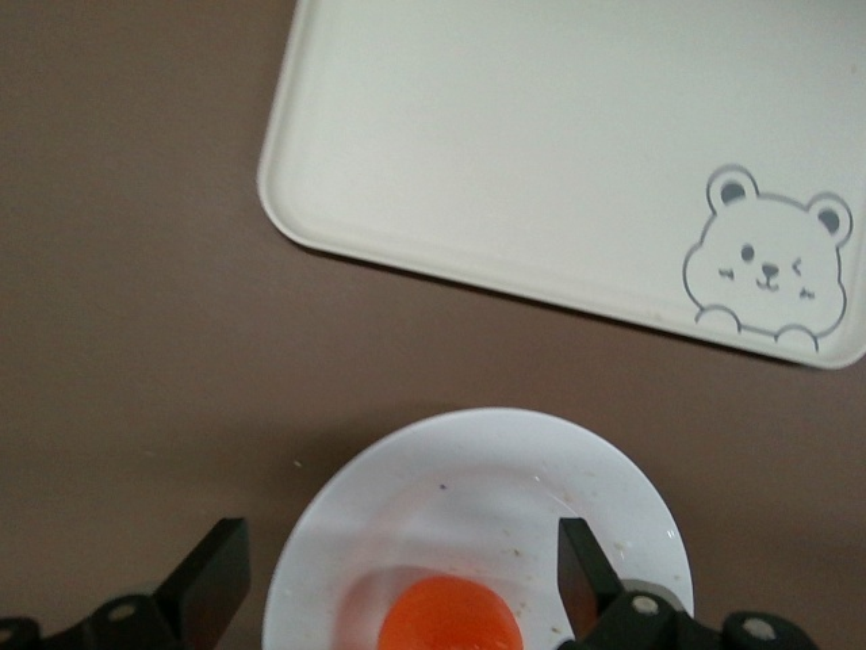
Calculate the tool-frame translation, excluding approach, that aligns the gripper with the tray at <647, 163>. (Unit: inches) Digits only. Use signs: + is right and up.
(+5.3, +5.8)
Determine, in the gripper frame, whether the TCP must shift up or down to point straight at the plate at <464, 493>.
down
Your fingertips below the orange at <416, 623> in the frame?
no
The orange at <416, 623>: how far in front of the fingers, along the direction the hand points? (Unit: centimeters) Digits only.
8.7
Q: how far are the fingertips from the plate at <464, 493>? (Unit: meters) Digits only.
0.132
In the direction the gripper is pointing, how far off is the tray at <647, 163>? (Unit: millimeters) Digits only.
157
